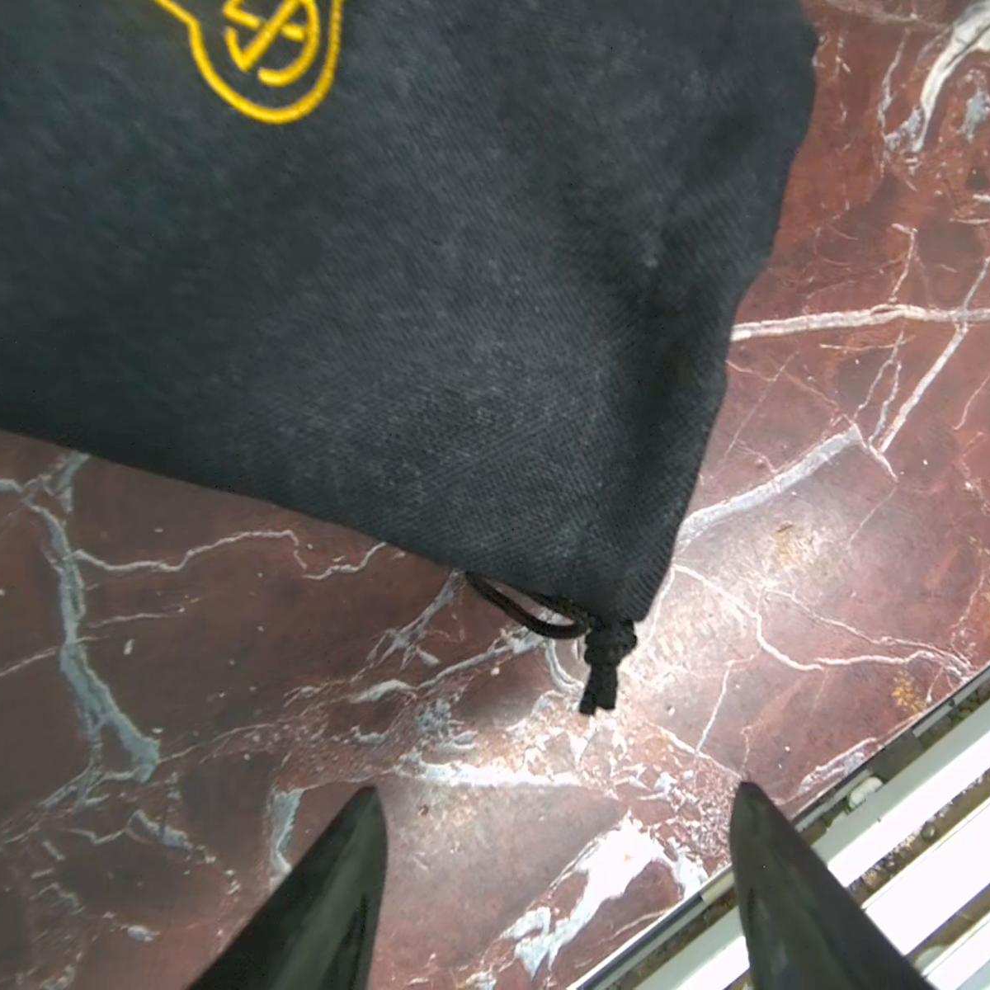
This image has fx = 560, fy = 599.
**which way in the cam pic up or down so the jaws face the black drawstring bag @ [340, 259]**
up

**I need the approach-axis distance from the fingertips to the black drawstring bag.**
68mm

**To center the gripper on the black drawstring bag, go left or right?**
left

